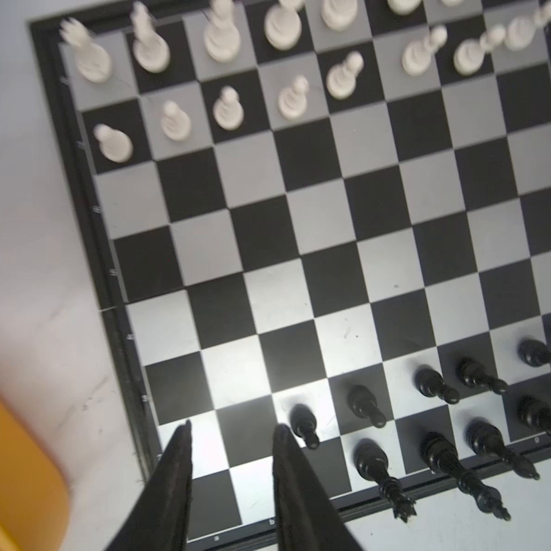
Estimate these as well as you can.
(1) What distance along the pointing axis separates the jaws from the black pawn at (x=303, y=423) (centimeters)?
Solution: approx. 6.4 cm
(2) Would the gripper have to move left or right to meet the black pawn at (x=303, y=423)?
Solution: right
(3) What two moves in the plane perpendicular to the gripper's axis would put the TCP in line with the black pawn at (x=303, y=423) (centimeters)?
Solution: right by 4.3 cm and down by 7.2 cm
